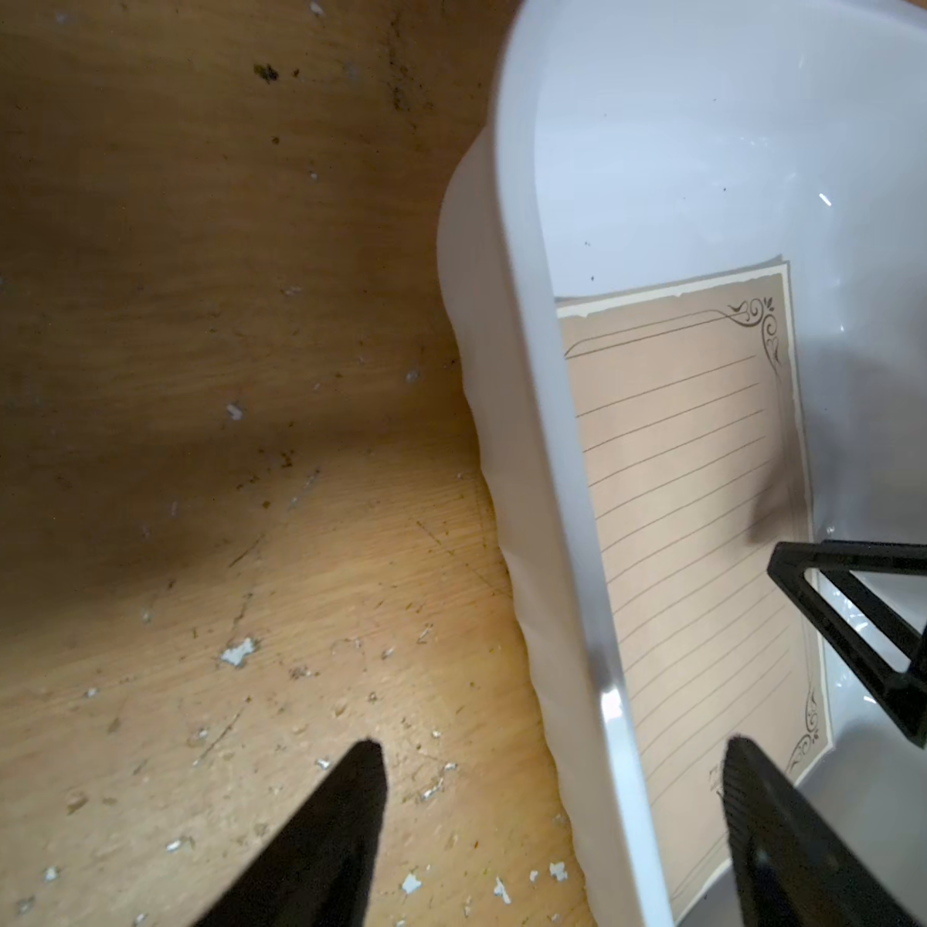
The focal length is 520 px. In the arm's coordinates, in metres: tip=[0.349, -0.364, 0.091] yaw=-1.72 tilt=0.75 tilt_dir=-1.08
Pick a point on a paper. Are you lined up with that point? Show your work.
Paper: at (676, 355)
Spot straight below the gripper: (396, 641)
Offset right in the image ≈ 0.111 m
Offset up in the image ≈ 0.087 m
Image right, in the arm's axes = (cos(yaw), sin(yaw)) = (cos(-1.72), sin(-1.72)) = (-0.149, -0.989)
Image up, in the arm's axes = (-sin(yaw), cos(yaw)) = (0.989, -0.149)
Move = offset right * image right + offset up * image up = 0.111 * (-0.149, -0.989) + 0.087 * (0.989, -0.149) = (0.070, -0.123) m
Target = tip + move = (0.349, -0.364) + (0.070, -0.123) = (0.419, -0.487) m
Distance to move = sqrt(0.070^2 + (-0.123)^2) = 0.142 m
Lined up (within 0.02 m)? 0.142 >= 0.02, so no
